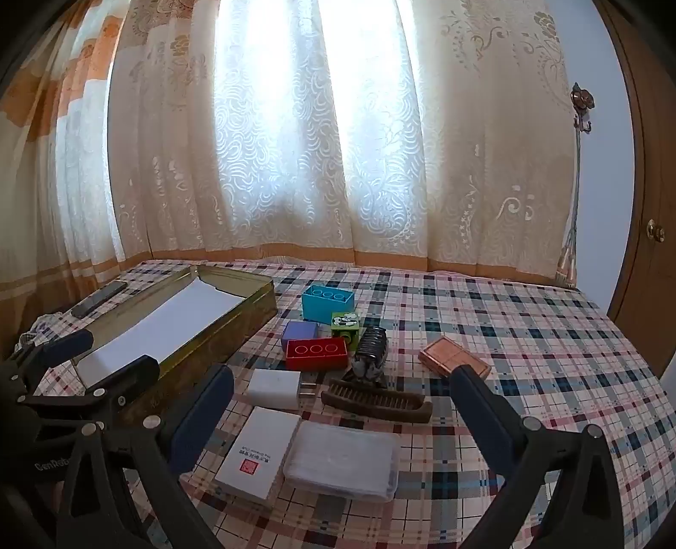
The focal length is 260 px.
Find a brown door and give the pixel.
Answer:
(654, 236)

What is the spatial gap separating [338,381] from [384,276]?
0.283 m

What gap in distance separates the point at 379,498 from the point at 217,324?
23.0 centimetres

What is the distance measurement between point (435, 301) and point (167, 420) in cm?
39.7

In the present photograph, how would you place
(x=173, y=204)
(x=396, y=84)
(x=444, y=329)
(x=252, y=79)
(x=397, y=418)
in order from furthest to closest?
(x=173, y=204) > (x=252, y=79) > (x=396, y=84) > (x=444, y=329) > (x=397, y=418)

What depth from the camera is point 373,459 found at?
0.151 meters

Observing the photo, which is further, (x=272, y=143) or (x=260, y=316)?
(x=272, y=143)

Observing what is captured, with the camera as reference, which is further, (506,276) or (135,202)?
(135,202)

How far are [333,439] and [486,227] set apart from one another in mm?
447

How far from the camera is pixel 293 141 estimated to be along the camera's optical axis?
1.499ft

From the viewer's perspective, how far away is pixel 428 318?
35.1 centimetres

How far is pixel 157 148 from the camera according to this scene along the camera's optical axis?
0.488m

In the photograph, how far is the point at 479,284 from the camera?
1.464 ft

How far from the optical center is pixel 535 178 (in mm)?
361

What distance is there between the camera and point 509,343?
28.6 cm

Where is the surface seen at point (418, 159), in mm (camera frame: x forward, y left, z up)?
(410, -139, 201)

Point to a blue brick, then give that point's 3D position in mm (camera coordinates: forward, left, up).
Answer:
(327, 302), at (330, 13, -35)

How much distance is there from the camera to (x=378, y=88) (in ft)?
1.197

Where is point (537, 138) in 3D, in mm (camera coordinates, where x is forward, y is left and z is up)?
(326, -360, 256)
